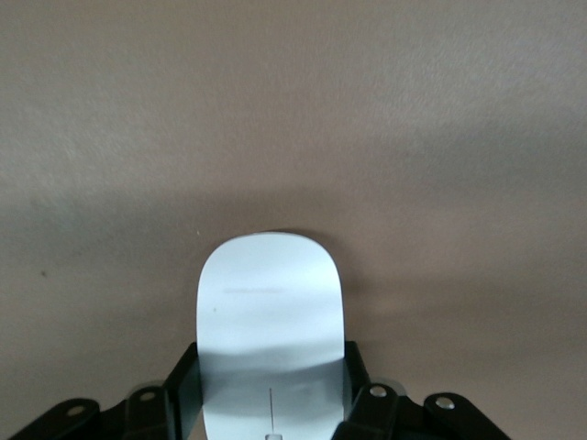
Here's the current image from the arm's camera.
camera range to the mouse at [271, 335]: 14.6 centimetres
distance camera to the spot at pixel [552, 285]: 14.8 centimetres
closer: the spot at pixel [163, 324] or the spot at pixel [165, 27]: the spot at pixel [165, 27]
point-to-point distance the mouse at [271, 335]–the spot at pixel [530, 230]: 11.4 centimetres
